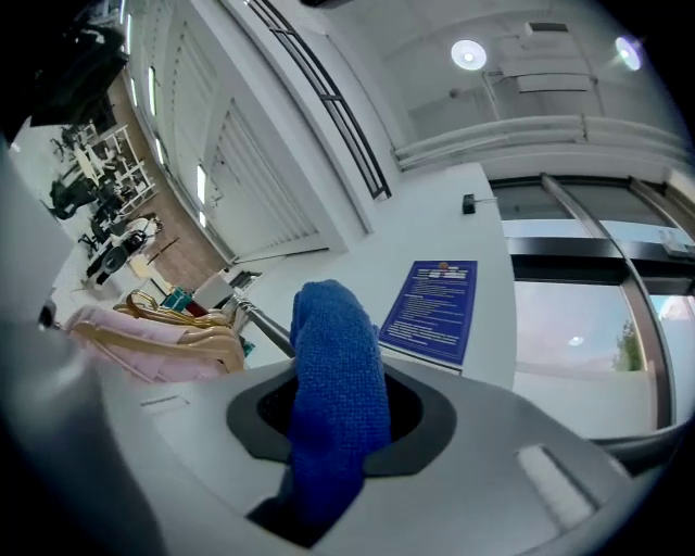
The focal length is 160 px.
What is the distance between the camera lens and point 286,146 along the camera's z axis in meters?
0.900

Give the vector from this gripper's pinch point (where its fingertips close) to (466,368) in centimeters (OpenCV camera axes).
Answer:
(32.5, 19.7, 23.8)

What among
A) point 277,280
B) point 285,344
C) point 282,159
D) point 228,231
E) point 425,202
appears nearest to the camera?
point 285,344

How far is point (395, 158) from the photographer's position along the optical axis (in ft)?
8.227

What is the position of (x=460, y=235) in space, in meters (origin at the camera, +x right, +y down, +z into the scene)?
(0.609, -0.214, 0.761)

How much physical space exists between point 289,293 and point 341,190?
92.5 cm

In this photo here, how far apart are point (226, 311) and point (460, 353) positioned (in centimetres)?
65.4

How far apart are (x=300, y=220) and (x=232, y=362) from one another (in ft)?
6.005

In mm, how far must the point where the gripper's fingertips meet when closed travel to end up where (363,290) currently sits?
721

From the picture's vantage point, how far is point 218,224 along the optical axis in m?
3.741

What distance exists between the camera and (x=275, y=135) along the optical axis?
0.863 metres

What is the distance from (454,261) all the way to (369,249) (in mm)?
594

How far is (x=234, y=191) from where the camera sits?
7.089 ft

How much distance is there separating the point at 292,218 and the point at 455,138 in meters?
2.673

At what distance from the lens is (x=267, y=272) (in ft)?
6.851

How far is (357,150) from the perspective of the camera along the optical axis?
1.670 metres

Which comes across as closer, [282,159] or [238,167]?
[282,159]

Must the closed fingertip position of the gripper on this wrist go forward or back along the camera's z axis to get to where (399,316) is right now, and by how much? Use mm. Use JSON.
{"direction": "forward", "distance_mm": 485}

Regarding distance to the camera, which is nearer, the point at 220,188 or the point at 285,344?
the point at 285,344

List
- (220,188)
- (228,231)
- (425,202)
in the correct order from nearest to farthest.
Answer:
(425,202) < (220,188) < (228,231)

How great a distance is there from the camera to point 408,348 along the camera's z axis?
478 mm

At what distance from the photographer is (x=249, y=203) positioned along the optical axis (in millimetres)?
2176

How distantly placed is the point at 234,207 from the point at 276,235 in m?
1.181

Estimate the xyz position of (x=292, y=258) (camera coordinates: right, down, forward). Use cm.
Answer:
(-66.3, -19.7, 193.4)

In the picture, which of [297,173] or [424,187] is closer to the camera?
[297,173]

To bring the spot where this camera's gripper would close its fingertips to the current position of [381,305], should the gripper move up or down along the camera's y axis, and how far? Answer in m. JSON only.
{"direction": "down", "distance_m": 0.077}

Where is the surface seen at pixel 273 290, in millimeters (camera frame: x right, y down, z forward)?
(-698, 145, 1466)
